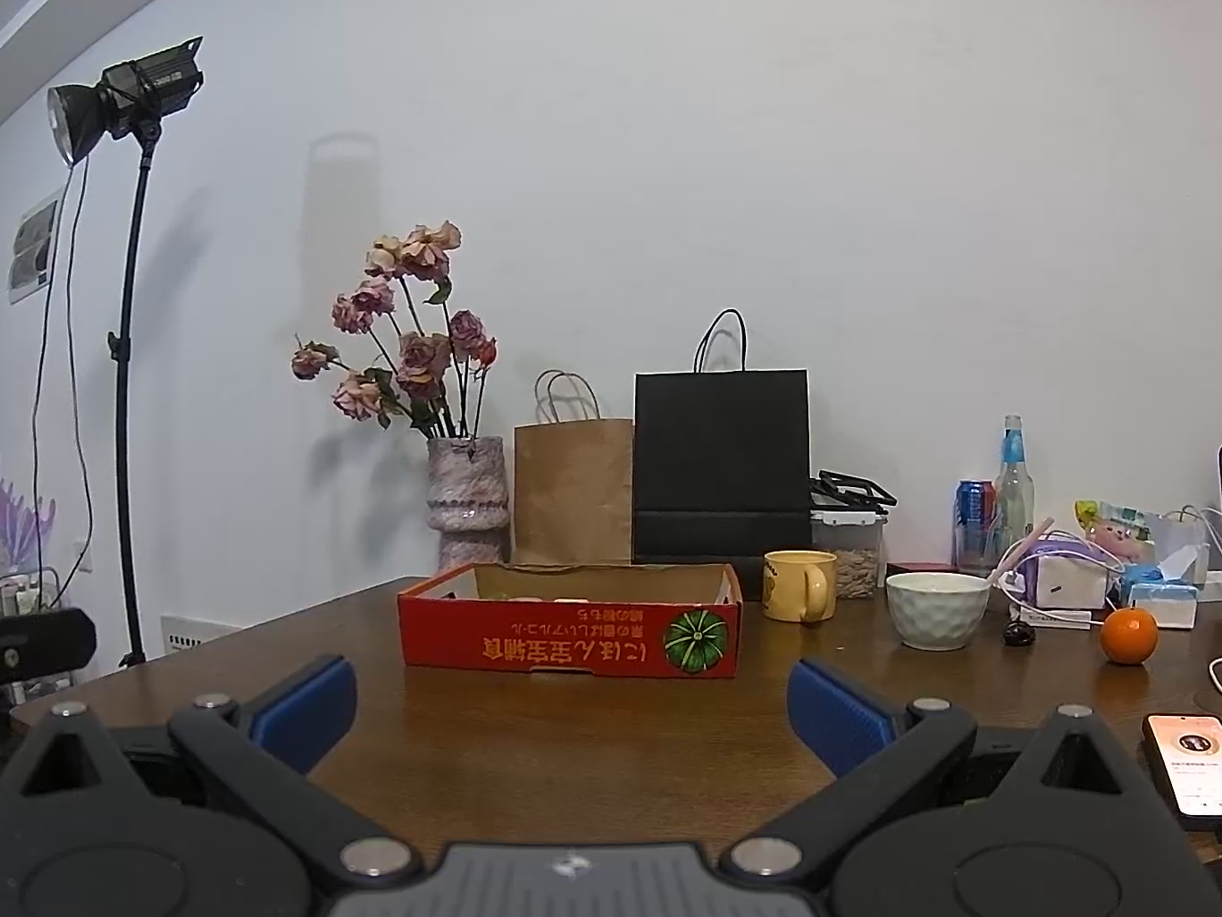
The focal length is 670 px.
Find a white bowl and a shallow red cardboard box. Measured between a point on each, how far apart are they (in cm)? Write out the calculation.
White bowl: pixel (937, 611), depth ~ 60.0 cm
Shallow red cardboard box: pixel (599, 619), depth ~ 60.2 cm
Offset in the image plane ~ 34.6 cm
Depth offset = 60.2 - 60.0 = 0.2 cm
Distance = sqrt(offset in the image plane**2 + depth offset**2) = sqrt(34.6**2 + 0.2**2) = 34.6 cm
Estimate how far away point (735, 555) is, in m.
0.927
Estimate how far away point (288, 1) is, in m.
1.233
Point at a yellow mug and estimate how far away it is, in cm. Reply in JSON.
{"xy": [798, 579], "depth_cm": 77.8}
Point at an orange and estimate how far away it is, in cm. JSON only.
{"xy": [1131, 632], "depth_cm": 47.2}
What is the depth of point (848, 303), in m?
0.961
